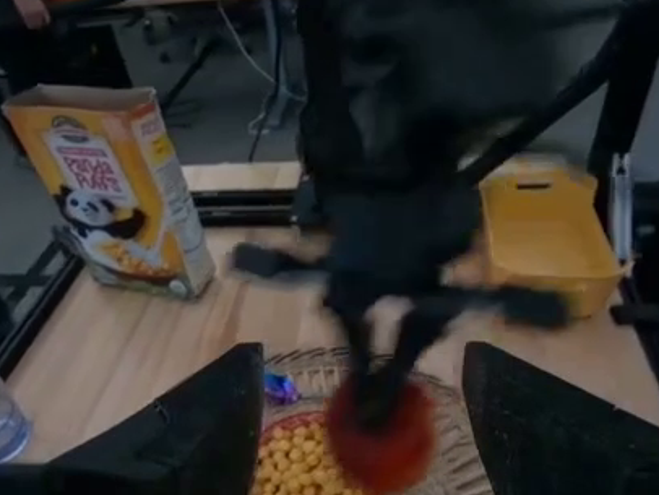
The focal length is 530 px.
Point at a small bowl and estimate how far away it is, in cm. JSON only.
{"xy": [302, 419], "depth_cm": 47.2}
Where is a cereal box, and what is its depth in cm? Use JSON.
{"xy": [90, 129], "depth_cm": 54.4}
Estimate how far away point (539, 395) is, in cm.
8.0
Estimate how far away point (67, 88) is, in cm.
56.6
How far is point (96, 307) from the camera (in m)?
0.702
